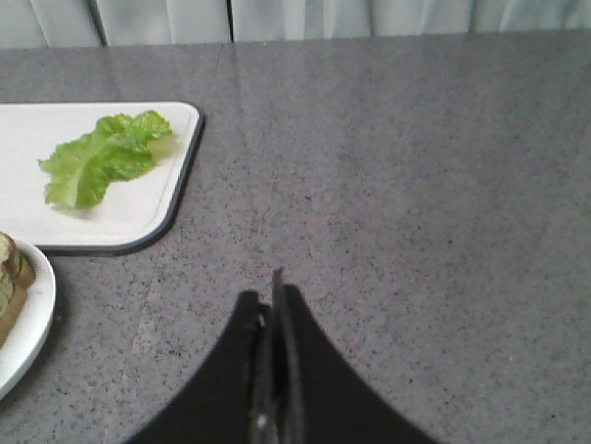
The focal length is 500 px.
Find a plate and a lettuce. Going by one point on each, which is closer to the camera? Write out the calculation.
Plate: pixel (26, 339), depth: about 35.5 cm
Lettuce: pixel (115, 152), depth: about 49.4 cm
Compare the depths: 35.5 < 49.4
Closer: plate
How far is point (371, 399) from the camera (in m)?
0.07
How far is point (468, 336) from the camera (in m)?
0.34
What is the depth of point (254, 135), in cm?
54.3
